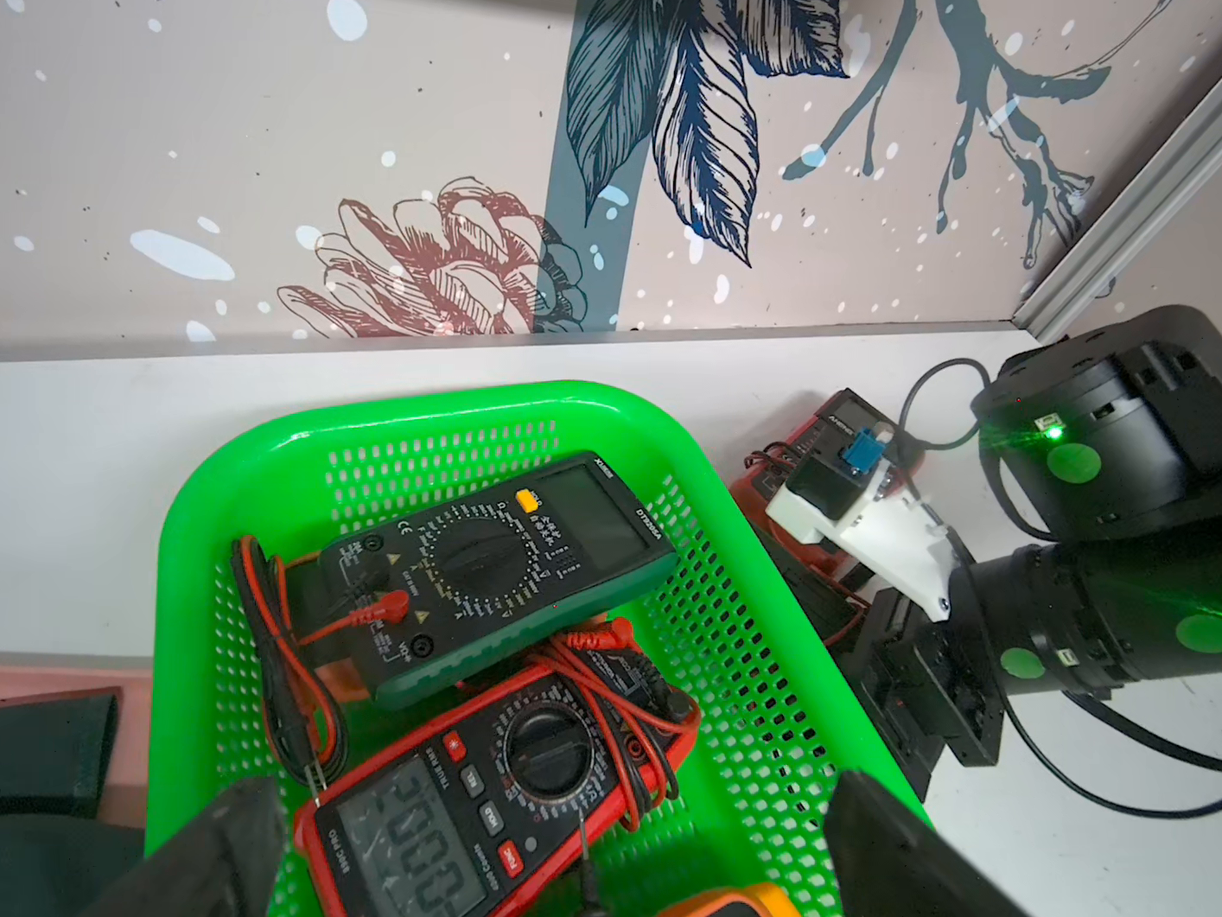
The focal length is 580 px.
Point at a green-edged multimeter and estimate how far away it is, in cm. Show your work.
Location: (509, 562)
Edges: (307, 654), (636, 498)
Size in pixels = sqrt((636 - 307)^2 + (654 - 498)^2) = 364 px
Real size: about 18.0 cm
Distance = focal length * real size / size in pixels = 580 * 18.0 / 364 = 28.7 cm
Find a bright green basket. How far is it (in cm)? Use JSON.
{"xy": [325, 472], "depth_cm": 30.5}
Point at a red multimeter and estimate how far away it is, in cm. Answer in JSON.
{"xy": [440, 836], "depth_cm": 23.3}
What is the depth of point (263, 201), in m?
0.426
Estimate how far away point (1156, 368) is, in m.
0.195
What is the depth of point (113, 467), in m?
0.368
